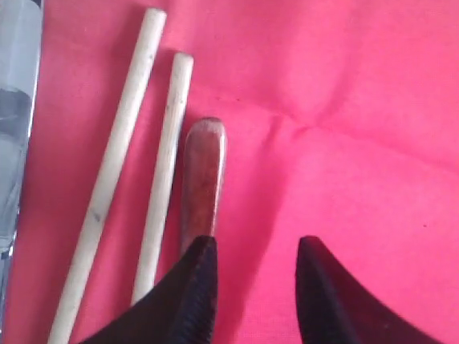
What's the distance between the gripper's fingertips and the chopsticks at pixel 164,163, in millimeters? 52 millimeters.
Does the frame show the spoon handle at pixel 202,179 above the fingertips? Yes.
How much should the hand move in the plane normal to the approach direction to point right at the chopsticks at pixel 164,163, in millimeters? 34 millimeters left, 20 millimeters up.
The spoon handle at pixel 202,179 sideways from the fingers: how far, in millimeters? 20 millimeters left.
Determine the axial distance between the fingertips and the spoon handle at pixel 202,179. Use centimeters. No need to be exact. 3 centimeters.
